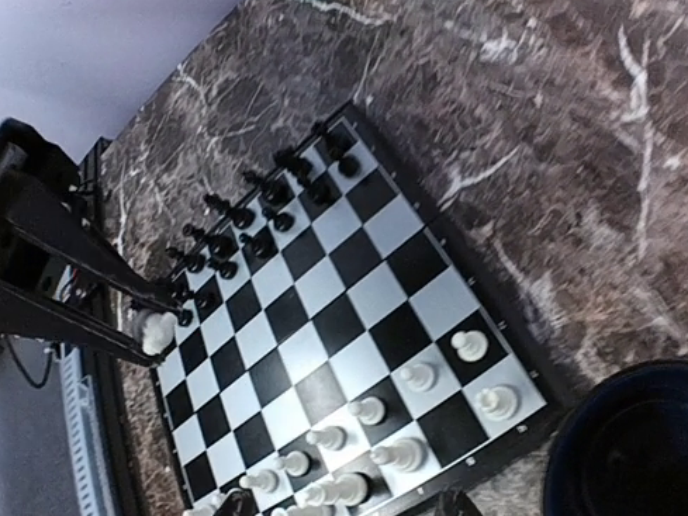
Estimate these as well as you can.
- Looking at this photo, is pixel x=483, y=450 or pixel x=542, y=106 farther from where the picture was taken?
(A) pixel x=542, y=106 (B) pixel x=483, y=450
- A
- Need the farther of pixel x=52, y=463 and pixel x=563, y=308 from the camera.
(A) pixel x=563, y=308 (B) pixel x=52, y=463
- B
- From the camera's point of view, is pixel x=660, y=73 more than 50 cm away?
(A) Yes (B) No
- B
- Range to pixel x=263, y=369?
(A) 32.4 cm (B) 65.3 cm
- A
